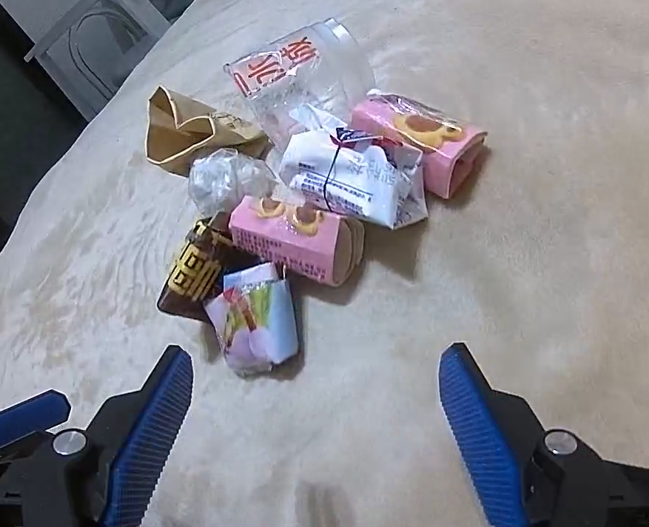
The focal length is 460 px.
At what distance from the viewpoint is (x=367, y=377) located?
19.5cm

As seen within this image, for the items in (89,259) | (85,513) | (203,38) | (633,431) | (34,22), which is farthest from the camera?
(34,22)

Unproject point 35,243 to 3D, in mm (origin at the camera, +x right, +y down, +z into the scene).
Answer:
(-382, -23, 513)

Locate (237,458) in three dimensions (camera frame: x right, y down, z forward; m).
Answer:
(-0.042, 0.096, 0.206)

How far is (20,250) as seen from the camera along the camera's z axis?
0.535 m

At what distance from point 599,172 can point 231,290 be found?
18.9 cm

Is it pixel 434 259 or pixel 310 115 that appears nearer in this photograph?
pixel 434 259

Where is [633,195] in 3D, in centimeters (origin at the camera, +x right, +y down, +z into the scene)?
(13.8, -2.8, 16.7)

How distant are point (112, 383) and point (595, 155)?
323mm

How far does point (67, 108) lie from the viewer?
4.903 ft

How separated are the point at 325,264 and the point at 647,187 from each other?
155 mm

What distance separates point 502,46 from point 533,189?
0.414 ft

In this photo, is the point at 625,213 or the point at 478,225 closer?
the point at 625,213

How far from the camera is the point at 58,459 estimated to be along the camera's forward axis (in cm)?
6.8

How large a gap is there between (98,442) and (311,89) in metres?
0.211

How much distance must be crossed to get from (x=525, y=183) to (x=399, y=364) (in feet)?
0.338

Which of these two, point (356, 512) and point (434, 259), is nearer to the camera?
point (356, 512)

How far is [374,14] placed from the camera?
14.35 inches

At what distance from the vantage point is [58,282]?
40.7cm

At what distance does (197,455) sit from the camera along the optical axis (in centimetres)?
21.8

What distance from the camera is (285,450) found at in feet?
0.643

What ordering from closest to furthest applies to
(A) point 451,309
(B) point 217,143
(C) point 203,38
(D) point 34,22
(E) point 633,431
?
(E) point 633,431
(A) point 451,309
(B) point 217,143
(C) point 203,38
(D) point 34,22

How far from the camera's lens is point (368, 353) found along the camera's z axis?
0.202 meters
